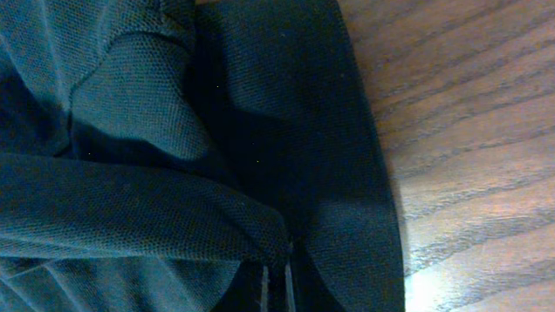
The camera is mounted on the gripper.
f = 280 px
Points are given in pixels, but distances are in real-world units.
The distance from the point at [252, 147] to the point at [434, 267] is 8.5cm.
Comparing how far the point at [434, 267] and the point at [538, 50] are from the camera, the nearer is the point at [538, 50].
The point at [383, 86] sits 9.6cm from the camera.
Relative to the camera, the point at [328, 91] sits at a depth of 9.6cm.
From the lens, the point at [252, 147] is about 10.6cm away.
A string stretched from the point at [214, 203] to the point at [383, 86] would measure 7.0cm.
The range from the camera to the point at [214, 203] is 9.6cm.
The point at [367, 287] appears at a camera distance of 11.2cm.
